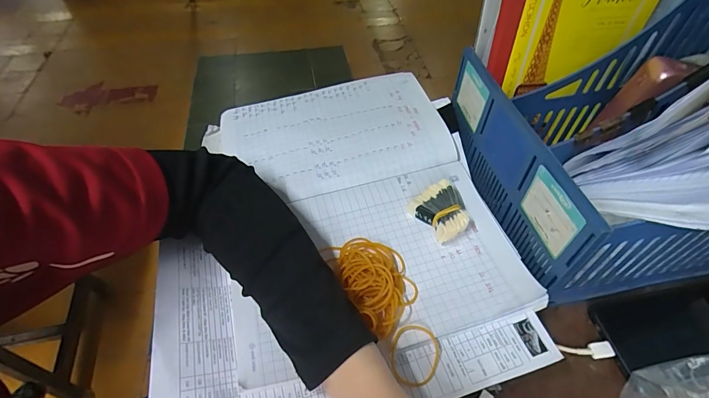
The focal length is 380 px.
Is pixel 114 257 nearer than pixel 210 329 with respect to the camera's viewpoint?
Yes

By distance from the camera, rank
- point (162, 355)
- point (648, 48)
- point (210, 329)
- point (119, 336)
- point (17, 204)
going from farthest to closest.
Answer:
1. point (119, 336)
2. point (648, 48)
3. point (210, 329)
4. point (162, 355)
5. point (17, 204)

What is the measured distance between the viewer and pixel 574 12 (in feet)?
1.136

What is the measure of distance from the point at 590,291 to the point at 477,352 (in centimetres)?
12.9

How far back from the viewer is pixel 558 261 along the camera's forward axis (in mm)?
293

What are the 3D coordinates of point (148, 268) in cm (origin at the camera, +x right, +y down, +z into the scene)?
(-59.5, 20.2, 108.5)

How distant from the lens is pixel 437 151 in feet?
1.313

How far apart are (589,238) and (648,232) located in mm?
44

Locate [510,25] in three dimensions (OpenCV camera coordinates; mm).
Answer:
(141, -156, 337)

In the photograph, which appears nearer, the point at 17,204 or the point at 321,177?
the point at 17,204

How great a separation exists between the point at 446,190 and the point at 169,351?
266 millimetres

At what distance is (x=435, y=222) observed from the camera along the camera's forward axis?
1.132 ft

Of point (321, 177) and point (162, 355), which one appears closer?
point (162, 355)

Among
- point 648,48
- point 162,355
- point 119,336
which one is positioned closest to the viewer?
point 162,355

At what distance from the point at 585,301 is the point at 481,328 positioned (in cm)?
11.6

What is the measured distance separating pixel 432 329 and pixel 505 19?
276 millimetres

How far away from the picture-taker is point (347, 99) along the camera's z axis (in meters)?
0.459

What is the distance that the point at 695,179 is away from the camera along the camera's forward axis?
0.222 m

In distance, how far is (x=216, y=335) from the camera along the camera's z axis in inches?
11.68

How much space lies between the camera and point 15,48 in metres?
1.872

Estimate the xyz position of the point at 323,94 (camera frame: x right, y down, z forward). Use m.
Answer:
(-0.039, -0.132, 0.475)

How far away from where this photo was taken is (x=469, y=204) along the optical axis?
378 mm

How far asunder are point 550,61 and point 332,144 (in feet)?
0.778
